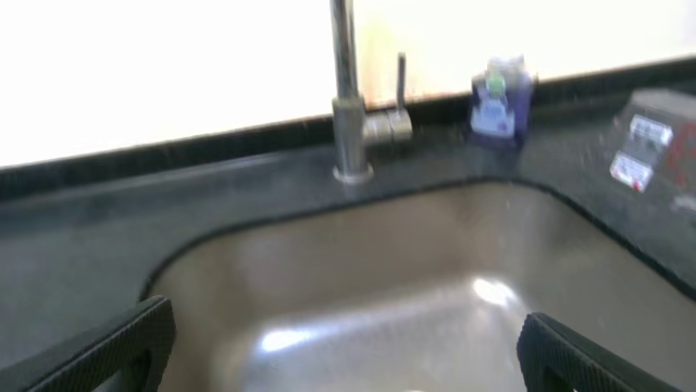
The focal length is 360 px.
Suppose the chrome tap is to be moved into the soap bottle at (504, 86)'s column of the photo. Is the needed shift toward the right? yes
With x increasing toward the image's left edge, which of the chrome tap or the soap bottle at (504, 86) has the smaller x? the soap bottle
